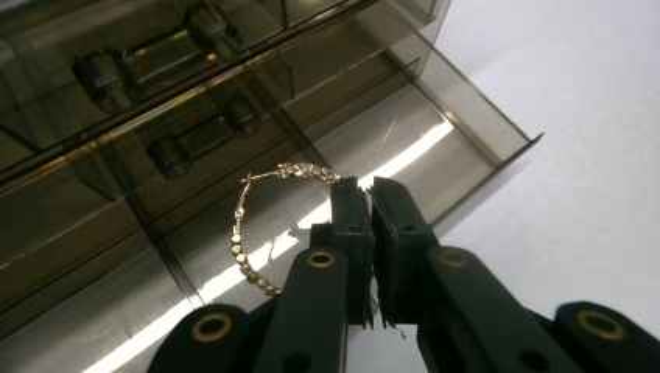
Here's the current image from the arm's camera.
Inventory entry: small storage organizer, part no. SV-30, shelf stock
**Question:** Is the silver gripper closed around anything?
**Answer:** The gripper is actually black, and its jaws look nearly closed next to a gold-toned piece of jewelry.

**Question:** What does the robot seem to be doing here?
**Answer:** It seems to be putting a piece of jewelry into a clear drawer or taking it out.

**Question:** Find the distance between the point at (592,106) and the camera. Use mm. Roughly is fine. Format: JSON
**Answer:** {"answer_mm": 187}

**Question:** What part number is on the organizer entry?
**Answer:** SV-30

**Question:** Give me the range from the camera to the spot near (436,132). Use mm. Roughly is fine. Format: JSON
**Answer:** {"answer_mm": 173}

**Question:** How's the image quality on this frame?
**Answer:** A bit soft and grainy, with bright glare streaks

